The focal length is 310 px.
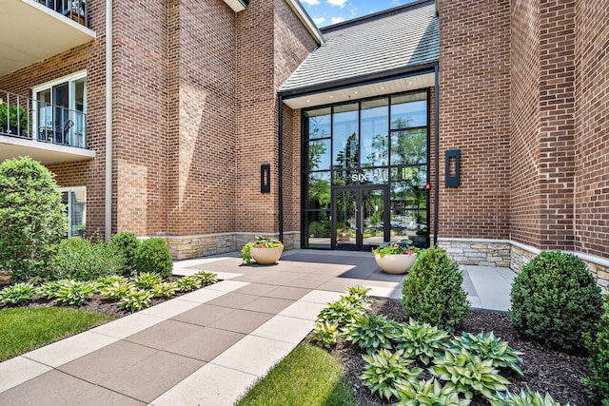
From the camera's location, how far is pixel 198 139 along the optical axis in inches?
369

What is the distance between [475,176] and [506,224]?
1.36 metres

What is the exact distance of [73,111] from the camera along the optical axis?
26.6ft

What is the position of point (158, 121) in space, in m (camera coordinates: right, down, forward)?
(-4.09, -2.29, 8.56)

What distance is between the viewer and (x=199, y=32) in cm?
945

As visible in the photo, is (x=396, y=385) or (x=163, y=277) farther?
(x=163, y=277)

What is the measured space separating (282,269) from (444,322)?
4560 millimetres

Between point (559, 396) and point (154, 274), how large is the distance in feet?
19.5

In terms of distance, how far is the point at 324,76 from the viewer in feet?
34.7

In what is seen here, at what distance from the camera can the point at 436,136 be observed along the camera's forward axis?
26.9 feet

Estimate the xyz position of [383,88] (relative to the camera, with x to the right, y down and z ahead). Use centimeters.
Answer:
(253, -368, 986)

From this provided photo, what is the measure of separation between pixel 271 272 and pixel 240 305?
2.45 metres

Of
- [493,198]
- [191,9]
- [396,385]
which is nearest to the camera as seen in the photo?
[396,385]

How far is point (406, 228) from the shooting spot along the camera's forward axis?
998 cm

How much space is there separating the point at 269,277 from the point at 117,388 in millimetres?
4133

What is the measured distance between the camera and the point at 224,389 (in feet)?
8.17

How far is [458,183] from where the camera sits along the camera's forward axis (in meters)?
7.72

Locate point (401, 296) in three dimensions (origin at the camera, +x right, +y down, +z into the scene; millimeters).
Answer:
(1570, 1516, 4977)

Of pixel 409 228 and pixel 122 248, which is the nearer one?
pixel 122 248

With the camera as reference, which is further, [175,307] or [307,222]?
[307,222]

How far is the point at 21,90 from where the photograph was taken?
9.42m

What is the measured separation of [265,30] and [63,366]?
10.9 m

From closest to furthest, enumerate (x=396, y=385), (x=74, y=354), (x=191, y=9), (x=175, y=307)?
(x=396, y=385), (x=74, y=354), (x=175, y=307), (x=191, y=9)
